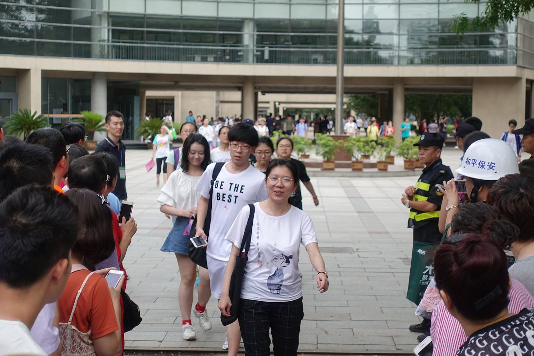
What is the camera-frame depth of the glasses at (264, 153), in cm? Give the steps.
Edge pixels: (254, 153), (272, 153)
True size across the view ≈ 15.9 cm
Size in pixels = 272 - 254 = 18 px
Focal length ≈ 1040 px
Depth = focal length × true size / size in pixels = 1040 × 15.9 / 18 = 918.7 cm
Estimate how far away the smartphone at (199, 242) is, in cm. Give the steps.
Edge pixels: (190, 242), (207, 242)
True size across the view ≈ 11.5 cm
Size in pixels = 207 - 190 = 17 px
Depth = focal length × true size / size in pixels = 1040 × 11.5 / 17 = 703.5 cm
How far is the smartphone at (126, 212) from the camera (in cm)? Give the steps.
Edge pixels: (124, 201), (121, 223)
True size across the view ≈ 12.5 cm
Size in pixels = √((124 - 121)² + (223 - 201)²) = 22 px
Depth = focal length × true size / size in pixels = 1040 × 12.5 / 22 = 590.9 cm
